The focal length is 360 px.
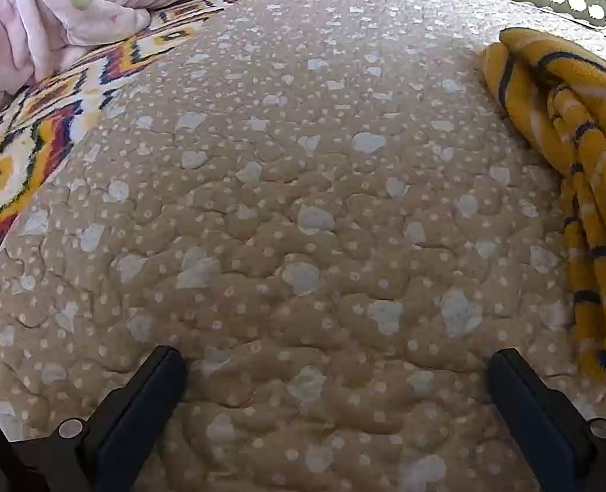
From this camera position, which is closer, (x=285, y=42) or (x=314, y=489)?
(x=314, y=489)

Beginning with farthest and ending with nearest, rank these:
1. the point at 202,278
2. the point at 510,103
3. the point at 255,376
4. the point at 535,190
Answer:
1. the point at 510,103
2. the point at 535,190
3. the point at 202,278
4. the point at 255,376

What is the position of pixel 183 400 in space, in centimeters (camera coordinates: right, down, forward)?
(-3.6, 4.6, 9.6)

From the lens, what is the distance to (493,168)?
16.0 centimetres

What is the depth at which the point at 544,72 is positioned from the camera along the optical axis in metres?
0.153

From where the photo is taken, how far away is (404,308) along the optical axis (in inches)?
4.51

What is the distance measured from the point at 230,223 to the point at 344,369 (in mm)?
71

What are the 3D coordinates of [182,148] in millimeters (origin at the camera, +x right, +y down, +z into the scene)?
(-61, -48, 169)

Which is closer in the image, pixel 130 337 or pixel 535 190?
pixel 130 337

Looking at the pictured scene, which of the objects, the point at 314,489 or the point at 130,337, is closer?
the point at 314,489

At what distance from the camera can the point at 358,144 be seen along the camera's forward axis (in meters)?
0.170

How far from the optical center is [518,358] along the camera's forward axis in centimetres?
8.8

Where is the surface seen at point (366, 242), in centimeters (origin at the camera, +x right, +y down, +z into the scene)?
(2.3, -0.1, 13.2)

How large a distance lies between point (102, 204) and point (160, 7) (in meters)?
0.429

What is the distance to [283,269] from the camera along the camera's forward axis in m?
0.125

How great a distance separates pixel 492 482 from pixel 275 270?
0.099 metres

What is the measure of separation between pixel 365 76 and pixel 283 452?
0.219 meters

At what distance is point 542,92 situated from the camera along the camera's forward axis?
0.162 meters

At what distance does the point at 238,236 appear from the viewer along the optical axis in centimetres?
13.5

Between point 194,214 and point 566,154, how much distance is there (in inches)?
6.80

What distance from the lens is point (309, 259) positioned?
128mm

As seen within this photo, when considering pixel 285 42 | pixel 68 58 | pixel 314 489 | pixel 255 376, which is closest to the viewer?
pixel 314 489

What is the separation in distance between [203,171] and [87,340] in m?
0.089
